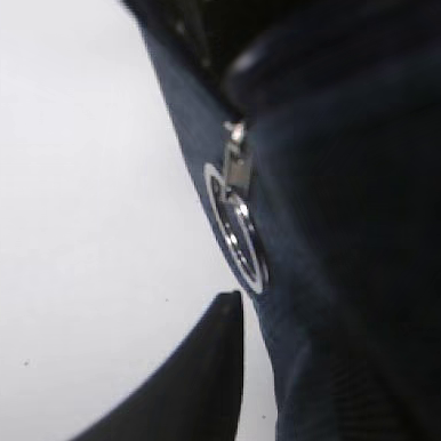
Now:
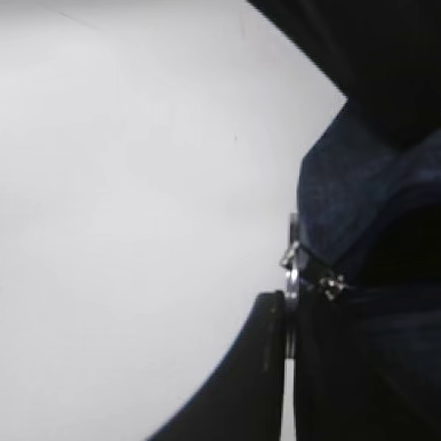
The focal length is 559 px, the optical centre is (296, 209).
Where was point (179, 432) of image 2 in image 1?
on the gripper
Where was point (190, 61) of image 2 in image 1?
out of view
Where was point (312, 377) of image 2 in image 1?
on the gripper
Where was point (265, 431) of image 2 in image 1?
on the gripper
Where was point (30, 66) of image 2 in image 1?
out of view
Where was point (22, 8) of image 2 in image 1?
out of view
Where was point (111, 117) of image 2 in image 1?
out of view
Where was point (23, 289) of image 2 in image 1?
out of view
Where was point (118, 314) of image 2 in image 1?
out of view
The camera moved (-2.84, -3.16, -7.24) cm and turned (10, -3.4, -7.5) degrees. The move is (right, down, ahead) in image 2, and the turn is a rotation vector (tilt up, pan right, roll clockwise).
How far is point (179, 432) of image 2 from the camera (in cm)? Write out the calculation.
In image 1: it moves with the camera, so can't triangulate
Estimated depth: about 7.0 cm
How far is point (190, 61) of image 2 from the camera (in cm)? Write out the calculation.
In image 1: out of view, so can't triangulate
Estimated depth: about 36.5 cm
